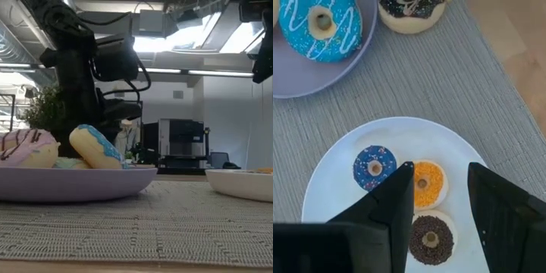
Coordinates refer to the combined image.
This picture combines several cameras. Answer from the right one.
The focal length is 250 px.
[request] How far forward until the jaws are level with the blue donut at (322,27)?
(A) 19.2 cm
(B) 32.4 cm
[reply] A
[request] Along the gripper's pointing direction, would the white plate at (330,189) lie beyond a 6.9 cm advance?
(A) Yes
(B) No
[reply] A
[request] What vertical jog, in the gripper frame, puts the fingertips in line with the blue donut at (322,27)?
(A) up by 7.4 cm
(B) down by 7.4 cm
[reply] A
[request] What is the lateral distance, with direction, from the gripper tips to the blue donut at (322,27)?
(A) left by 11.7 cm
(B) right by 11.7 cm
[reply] A
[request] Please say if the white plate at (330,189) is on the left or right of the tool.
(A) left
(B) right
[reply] A
